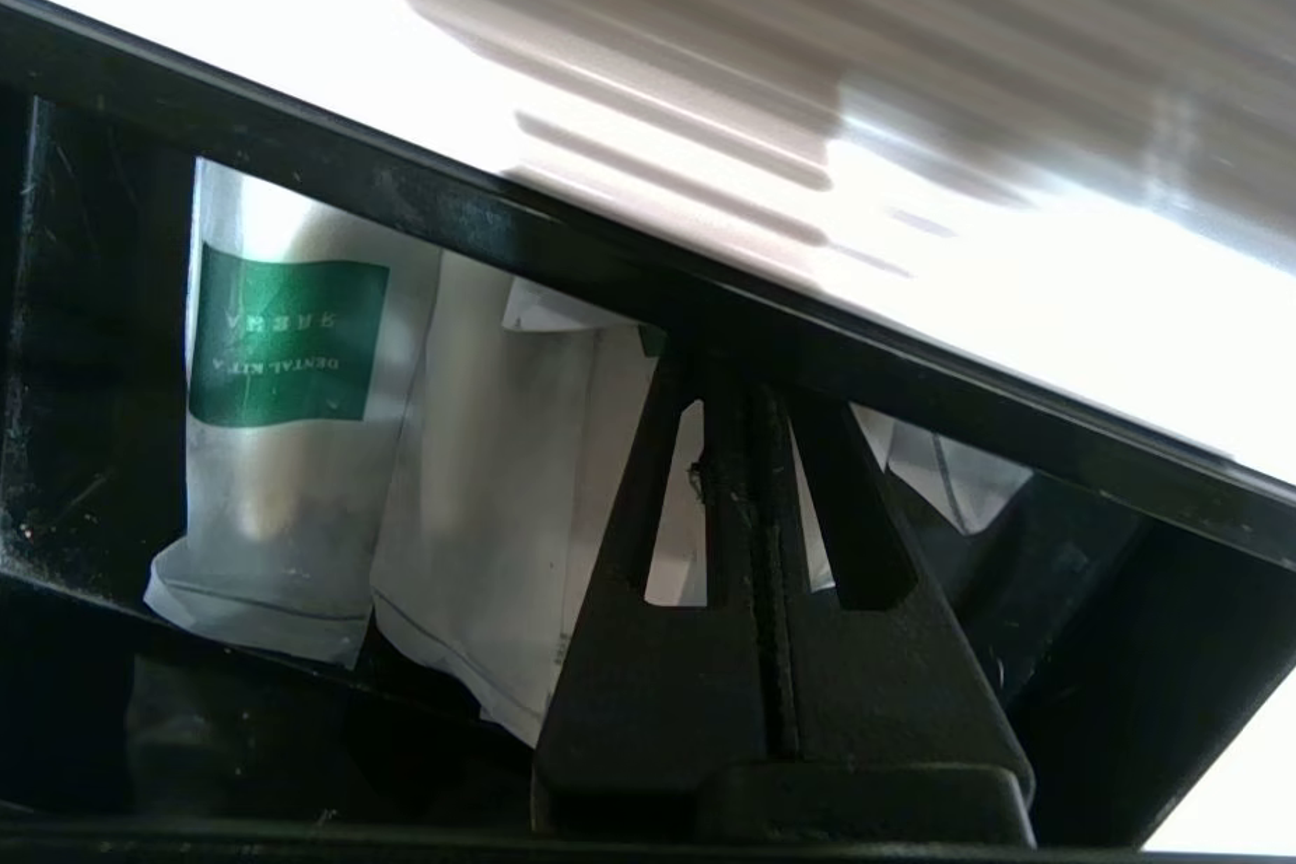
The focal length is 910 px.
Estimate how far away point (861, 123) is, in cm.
8.4
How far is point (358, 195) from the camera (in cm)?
8.6
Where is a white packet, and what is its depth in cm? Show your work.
Location: (308, 280)
Opposite edges: (189, 397), (398, 437)
Size in pixels = √((398 − 189)² + (437 − 397)²) = 213 px
Real size ≈ 3.2 cm
Distance = focal length × real size ÷ size in pixels = 910 × 3.2 ÷ 213 = 13.7 cm
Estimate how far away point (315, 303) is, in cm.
13.5
